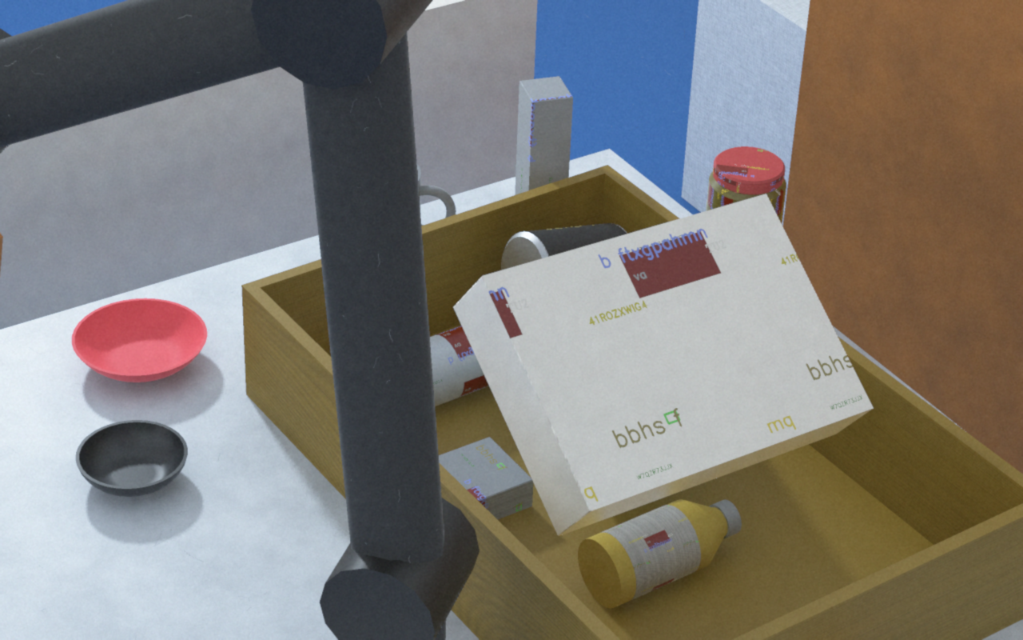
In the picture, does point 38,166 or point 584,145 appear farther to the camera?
point 584,145

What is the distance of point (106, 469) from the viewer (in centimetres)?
195.9

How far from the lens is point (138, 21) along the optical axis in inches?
55.46

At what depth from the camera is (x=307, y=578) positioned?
6.093 ft

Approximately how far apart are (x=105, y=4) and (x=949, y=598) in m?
2.962

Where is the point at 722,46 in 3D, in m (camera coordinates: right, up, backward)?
(0.337, 0.438, -3.620)

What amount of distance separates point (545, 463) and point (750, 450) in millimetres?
170

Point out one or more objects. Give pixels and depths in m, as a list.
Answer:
- bowl (139,339): 2.119 m

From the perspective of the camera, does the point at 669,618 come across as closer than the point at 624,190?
Yes

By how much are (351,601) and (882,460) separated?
553mm

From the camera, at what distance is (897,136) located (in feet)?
8.036

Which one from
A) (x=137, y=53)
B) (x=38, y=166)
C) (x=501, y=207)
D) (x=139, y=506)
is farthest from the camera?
(x=38, y=166)

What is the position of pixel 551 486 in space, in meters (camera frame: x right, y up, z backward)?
(0.031, -0.130, -1.761)

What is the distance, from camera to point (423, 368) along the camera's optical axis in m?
1.519

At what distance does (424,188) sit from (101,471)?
467 mm

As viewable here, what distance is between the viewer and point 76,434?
2004mm

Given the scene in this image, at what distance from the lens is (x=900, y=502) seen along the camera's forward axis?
76.16 inches

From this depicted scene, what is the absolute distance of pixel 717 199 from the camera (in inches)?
83.99
